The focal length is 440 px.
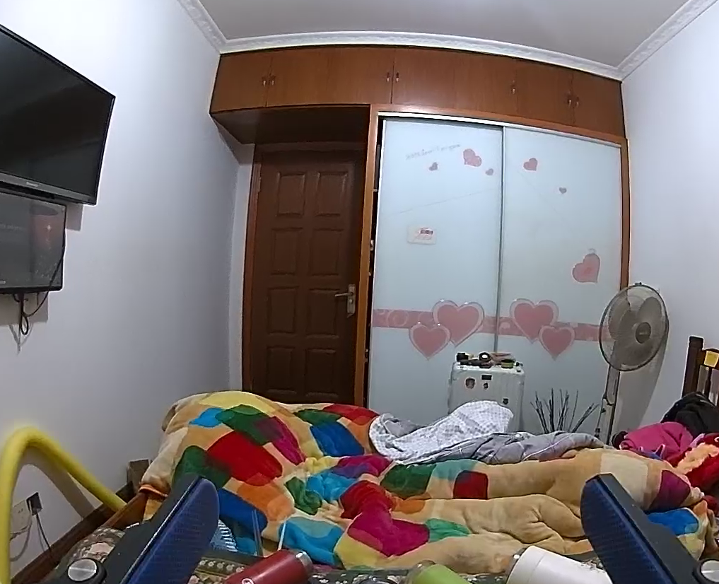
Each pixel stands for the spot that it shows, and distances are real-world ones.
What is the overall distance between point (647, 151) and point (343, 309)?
2.202 m

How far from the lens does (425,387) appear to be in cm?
235.0

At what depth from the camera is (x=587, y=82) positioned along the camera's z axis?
2.257 meters

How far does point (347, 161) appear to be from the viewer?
3032 mm

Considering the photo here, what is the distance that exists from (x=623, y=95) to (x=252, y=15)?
229.9 cm

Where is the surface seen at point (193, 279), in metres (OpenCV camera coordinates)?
(-0.990, -0.095, 2.469)

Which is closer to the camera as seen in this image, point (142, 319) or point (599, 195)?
point (142, 319)

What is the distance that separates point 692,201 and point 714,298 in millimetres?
490

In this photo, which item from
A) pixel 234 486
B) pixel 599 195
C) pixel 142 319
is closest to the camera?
pixel 234 486

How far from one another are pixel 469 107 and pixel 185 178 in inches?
64.81

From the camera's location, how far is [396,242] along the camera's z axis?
7.839 feet

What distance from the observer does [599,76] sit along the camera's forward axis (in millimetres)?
2249

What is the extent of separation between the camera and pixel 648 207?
1.990 metres

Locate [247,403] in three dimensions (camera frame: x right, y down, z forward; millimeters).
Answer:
(-322, 306, 1175)

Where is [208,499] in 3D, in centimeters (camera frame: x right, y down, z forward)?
(-4.4, 5.6, 10.7)

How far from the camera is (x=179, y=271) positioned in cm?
229.0

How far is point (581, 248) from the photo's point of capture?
89.19 inches

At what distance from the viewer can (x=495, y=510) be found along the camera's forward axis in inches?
31.33

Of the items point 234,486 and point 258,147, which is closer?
point 234,486

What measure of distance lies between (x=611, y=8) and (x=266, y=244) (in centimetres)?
266.6

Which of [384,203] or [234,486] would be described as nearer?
[234,486]

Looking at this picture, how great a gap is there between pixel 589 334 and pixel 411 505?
1858 millimetres

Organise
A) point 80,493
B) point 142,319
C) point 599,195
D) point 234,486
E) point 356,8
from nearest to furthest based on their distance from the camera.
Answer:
point 234,486, point 80,493, point 142,319, point 356,8, point 599,195
